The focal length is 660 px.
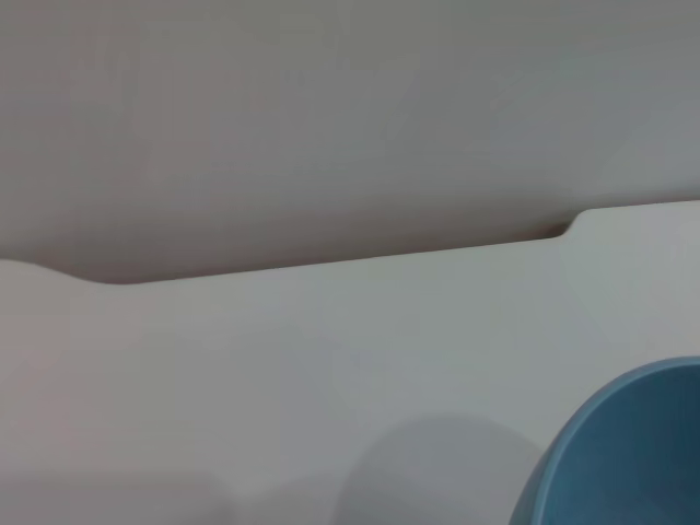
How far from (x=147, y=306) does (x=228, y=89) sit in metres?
0.112

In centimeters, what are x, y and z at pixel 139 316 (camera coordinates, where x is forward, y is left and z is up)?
(31.7, 9.6, -2.4)

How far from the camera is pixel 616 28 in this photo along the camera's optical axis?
1.241 ft

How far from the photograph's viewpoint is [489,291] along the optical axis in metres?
0.408

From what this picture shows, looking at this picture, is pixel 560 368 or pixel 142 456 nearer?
pixel 142 456

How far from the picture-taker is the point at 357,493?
0.940ft

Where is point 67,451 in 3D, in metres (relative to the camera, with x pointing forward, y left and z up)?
(0.262, 0.107, -0.072)

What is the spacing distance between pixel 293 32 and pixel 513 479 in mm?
232

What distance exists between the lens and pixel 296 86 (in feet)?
1.090

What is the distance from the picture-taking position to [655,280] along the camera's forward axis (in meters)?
0.470

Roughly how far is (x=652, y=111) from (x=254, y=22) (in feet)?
0.971

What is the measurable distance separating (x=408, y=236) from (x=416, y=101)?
0.125 meters

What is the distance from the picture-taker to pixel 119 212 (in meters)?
0.359

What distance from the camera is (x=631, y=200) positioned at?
0.545 metres

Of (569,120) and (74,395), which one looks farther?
(569,120)

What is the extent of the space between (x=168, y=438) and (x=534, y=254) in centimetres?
27.5

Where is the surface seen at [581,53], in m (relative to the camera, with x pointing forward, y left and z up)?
(0.384, -0.136, 0.121)

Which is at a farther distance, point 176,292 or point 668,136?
point 668,136

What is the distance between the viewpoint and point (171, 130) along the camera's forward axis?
32.7 centimetres

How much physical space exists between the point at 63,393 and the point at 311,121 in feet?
0.589

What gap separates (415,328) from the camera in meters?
0.366
